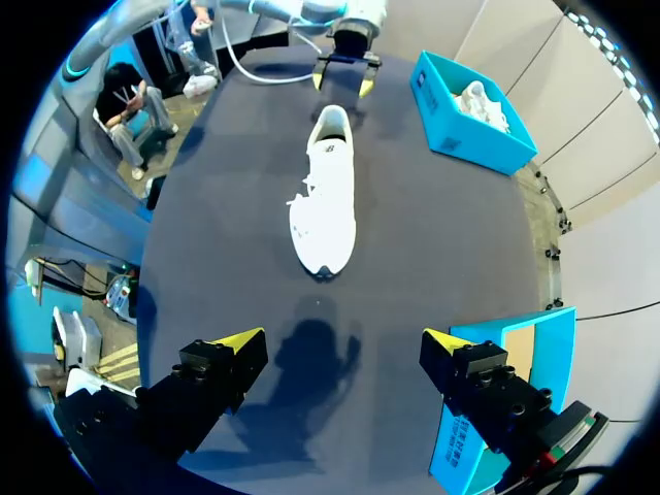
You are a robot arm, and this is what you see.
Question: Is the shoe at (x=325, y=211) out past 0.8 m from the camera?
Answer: No

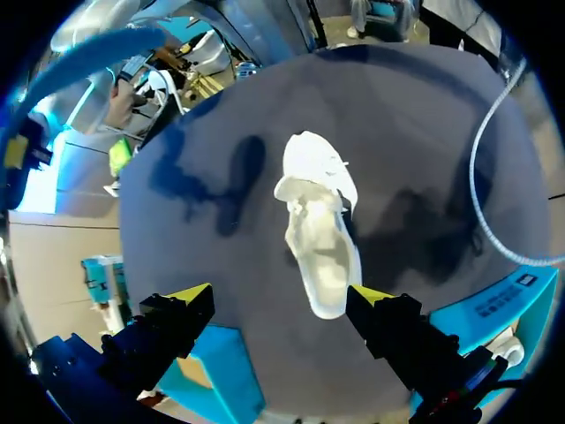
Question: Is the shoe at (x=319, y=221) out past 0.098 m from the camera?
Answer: Yes

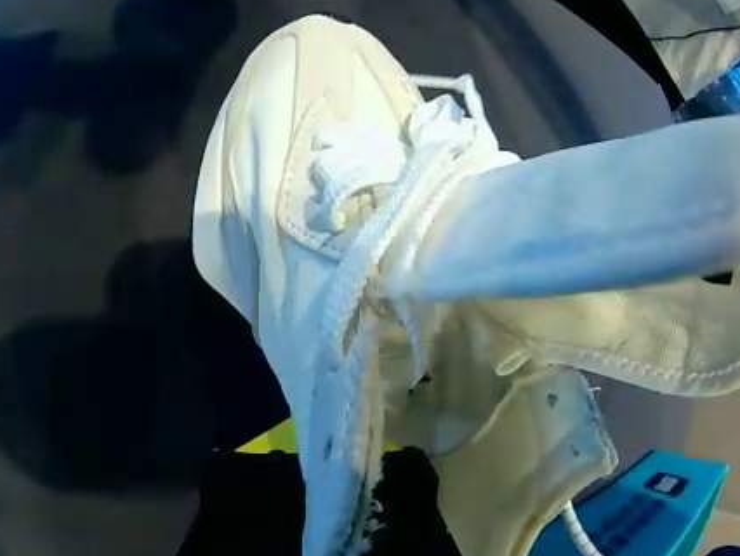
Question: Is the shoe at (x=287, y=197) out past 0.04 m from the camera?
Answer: Yes

